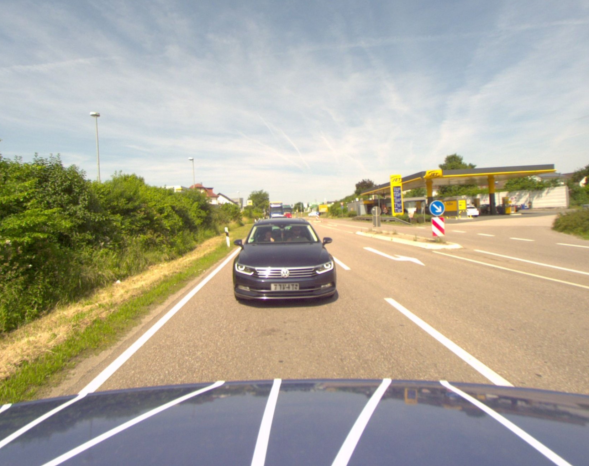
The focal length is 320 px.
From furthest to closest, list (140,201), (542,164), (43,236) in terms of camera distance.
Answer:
(542,164)
(140,201)
(43,236)

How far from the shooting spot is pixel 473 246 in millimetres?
14284

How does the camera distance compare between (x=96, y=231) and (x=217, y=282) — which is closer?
(x=217, y=282)

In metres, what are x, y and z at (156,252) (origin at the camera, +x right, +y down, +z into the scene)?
(-6.38, 0.87, 14.47)

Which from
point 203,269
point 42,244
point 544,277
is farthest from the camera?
point 203,269

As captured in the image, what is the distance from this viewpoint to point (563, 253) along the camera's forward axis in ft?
38.3

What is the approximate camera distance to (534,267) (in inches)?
365

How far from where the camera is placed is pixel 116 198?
1295 centimetres

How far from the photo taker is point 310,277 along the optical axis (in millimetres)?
5480

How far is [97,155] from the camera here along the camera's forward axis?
21248mm

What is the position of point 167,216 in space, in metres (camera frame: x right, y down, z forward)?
(-6.06, -0.77, 14.88)

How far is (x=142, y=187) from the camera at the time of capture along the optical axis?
17143 mm

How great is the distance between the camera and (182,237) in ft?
53.7

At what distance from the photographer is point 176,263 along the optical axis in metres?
14.1

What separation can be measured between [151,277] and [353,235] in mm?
14590

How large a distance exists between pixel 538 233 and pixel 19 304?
2390 centimetres

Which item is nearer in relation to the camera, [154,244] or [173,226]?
[154,244]

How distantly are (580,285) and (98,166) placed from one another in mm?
24697

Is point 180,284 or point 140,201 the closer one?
point 180,284

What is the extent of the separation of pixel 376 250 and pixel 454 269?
4.50m

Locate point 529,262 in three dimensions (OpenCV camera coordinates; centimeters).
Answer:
(683, 85, 995)

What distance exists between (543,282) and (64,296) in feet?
35.5

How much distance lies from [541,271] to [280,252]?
6.98 meters
